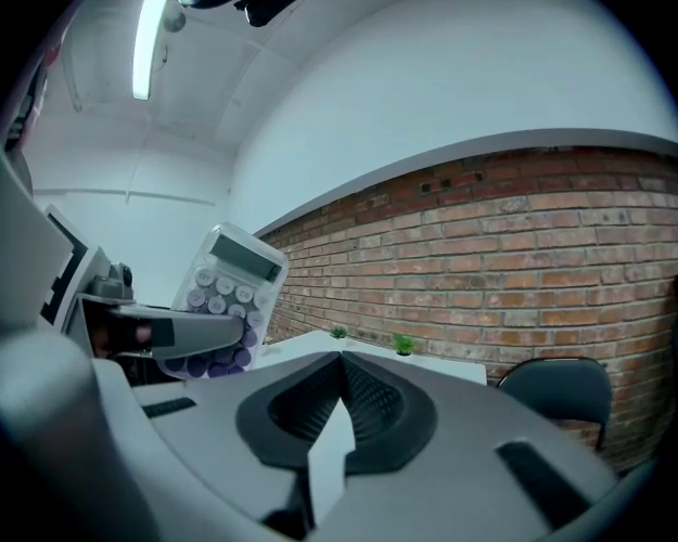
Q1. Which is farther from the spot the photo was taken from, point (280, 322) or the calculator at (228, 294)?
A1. Point (280, 322)

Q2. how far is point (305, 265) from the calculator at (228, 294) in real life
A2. 85.7 centimeters

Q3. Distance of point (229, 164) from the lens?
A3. 193.0 centimeters

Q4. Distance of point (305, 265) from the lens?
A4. 98.3 centimeters

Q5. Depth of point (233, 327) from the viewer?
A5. 11.9 centimeters

